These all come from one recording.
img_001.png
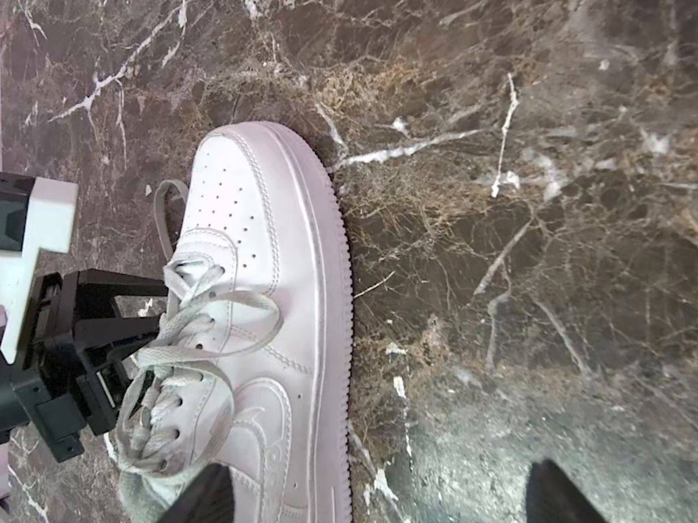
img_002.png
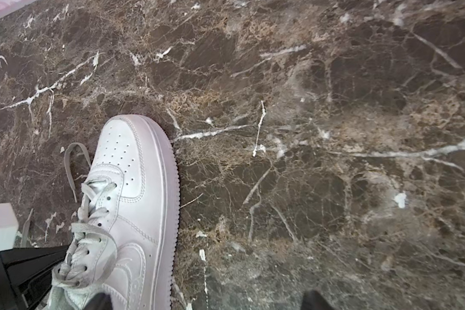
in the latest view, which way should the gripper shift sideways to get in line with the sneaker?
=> left
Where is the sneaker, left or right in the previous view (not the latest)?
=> left
